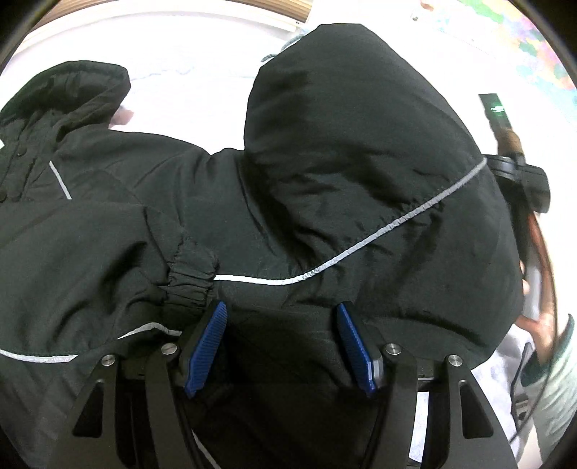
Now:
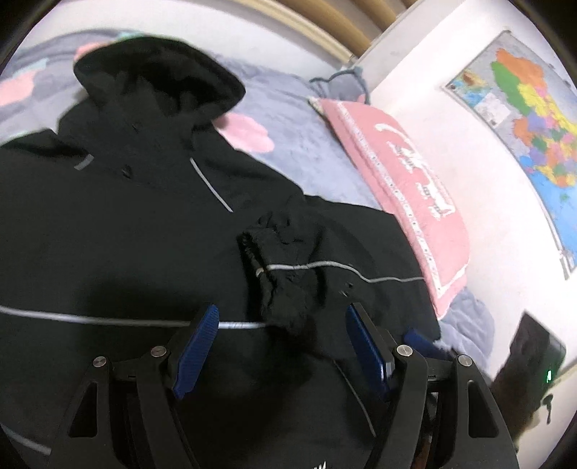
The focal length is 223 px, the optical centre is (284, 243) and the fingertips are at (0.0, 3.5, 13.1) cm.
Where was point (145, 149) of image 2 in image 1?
[19, 170]
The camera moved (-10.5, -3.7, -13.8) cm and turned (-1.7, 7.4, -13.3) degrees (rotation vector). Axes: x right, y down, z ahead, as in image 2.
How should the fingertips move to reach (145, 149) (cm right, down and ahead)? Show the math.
Same point in image 1: (19, 170)
Lens distortion: too large to triangulate
Depth ≈ 18.3 cm
Right of the camera ≈ -14.5 cm
Down from the camera ≈ -9.8 cm
Offset = (right, down, depth) - fingertips = (-14.5, -9.8, 18.3) - (0.0, 3.5, 13.1) = (-14.5, -13.3, 5.2) cm
Between the fingers? no
